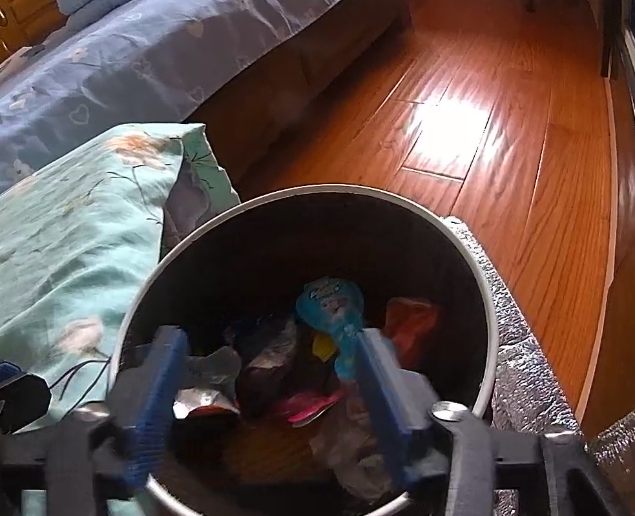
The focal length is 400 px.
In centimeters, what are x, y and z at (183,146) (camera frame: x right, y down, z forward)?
(-15.2, -12.8, 42.7)

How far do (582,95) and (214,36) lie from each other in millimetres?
1066

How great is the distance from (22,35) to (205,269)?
268.0cm

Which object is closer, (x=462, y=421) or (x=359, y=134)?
(x=462, y=421)

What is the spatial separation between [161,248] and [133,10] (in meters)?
0.70

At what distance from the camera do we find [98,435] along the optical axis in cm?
7.1

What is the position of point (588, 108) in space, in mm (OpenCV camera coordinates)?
(812, -409, 906)

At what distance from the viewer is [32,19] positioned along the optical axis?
171.8cm

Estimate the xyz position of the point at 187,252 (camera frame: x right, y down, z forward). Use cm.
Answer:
(-8.4, -0.3, 24.7)

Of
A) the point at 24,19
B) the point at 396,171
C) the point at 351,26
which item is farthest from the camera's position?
the point at 24,19

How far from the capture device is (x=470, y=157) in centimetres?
90.3

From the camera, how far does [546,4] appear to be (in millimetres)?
1396

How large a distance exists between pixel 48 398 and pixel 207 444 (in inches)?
5.20

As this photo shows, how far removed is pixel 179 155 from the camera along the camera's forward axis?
40.1cm

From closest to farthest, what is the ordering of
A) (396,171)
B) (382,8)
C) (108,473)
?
(108,473), (396,171), (382,8)

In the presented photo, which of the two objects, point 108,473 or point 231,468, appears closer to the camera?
point 108,473

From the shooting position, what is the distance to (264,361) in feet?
0.80

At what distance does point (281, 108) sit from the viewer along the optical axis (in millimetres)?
1011

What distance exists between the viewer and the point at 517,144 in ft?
2.92

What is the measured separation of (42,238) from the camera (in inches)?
10.81

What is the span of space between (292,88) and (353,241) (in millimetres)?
886

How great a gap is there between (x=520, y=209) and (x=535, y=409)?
0.54 metres

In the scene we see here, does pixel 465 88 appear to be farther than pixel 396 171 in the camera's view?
Yes
